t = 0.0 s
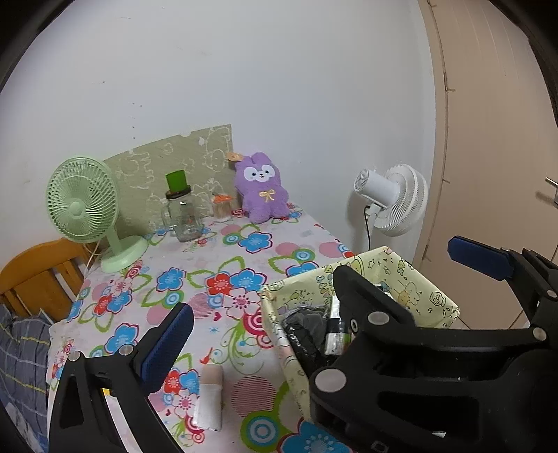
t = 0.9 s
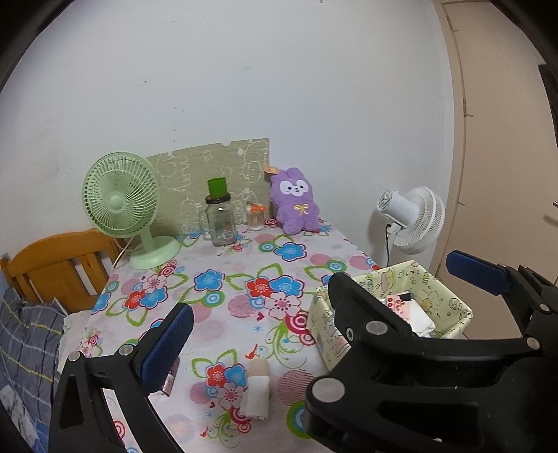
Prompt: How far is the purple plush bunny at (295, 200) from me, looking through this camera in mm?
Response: about 620 mm

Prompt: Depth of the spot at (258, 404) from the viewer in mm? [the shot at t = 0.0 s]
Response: about 204 mm

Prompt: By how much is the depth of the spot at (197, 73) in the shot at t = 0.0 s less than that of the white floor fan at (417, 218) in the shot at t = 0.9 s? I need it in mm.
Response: 257 mm

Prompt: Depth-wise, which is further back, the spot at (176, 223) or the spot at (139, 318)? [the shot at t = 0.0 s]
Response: the spot at (176, 223)

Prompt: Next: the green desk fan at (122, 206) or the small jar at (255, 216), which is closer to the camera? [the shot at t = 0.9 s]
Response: the green desk fan

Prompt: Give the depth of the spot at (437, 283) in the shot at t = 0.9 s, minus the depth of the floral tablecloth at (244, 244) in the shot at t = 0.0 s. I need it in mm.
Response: -246 mm

